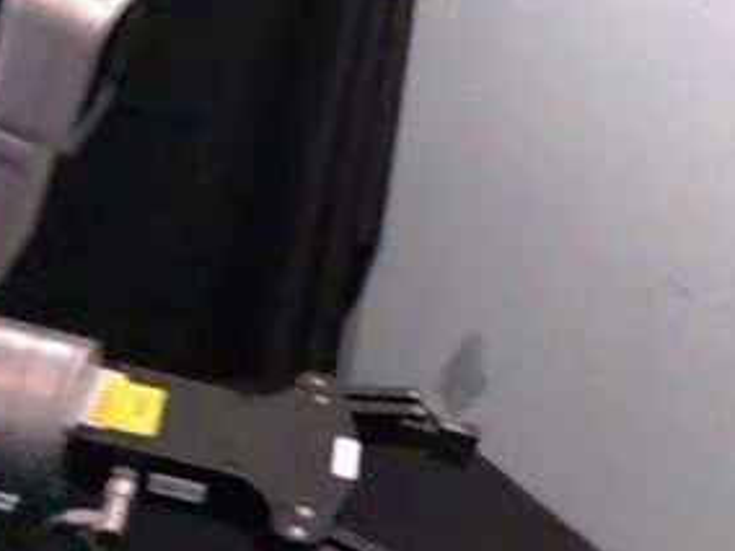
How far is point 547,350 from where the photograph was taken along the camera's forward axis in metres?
0.74

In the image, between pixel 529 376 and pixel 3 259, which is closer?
pixel 3 259

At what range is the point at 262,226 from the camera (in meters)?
1.03

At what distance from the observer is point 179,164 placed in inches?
39.16

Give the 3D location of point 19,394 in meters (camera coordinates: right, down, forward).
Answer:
(-0.113, 0.040, 0.342)

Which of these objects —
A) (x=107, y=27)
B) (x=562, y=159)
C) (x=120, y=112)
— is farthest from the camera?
(x=120, y=112)

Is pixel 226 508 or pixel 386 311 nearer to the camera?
pixel 226 508

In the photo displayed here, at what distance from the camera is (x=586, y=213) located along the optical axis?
71.7 centimetres

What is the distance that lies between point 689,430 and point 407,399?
26.5 cm

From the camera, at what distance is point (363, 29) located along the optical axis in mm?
976

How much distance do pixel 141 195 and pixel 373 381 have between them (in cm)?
28.0

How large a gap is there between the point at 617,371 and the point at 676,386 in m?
0.06

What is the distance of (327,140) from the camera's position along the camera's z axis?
3.207 feet

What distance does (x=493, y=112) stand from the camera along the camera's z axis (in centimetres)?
84.3

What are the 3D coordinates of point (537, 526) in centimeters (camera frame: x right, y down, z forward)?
(11.6, 17.1, 67.5)

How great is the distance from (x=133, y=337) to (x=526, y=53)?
471 mm

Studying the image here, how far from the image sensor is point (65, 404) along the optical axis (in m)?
0.34

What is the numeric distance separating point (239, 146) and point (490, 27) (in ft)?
0.92

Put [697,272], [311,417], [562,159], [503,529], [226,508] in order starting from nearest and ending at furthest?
[226,508] → [311,417] → [697,272] → [503,529] → [562,159]

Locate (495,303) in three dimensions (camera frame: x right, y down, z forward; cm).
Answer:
(10.3, 2.3, 80.9)

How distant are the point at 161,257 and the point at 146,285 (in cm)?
3.1

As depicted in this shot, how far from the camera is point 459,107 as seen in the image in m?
0.89

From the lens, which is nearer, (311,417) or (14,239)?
(14,239)
